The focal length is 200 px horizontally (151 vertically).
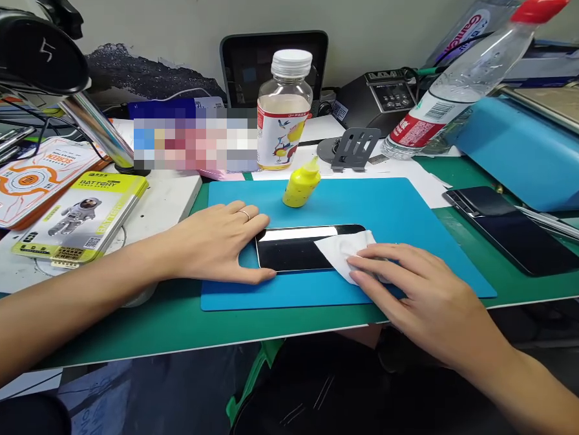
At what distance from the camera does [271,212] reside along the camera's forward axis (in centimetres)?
30.6

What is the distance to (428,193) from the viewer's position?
367mm

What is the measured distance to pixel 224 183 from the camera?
0.306 meters

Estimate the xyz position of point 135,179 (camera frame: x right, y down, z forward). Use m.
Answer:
(-0.213, -0.069, 0.244)

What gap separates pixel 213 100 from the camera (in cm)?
37.6

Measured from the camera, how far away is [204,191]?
295mm

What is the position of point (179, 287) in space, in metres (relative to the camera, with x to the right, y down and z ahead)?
(-0.124, 0.105, 0.212)

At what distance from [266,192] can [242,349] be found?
0.932 m

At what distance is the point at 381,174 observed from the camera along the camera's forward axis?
0.381 m

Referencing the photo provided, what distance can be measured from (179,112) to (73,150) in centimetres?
21.1

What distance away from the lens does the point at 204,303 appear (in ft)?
0.687

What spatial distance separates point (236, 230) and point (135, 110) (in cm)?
39.1

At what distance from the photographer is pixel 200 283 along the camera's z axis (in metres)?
0.219

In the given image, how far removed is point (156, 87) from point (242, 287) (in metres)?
0.509

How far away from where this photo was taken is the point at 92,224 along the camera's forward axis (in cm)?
19.8

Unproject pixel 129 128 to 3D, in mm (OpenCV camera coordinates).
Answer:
(-282, -208, 305)

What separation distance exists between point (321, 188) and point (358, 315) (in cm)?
22.5

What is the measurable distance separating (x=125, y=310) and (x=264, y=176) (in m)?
0.298
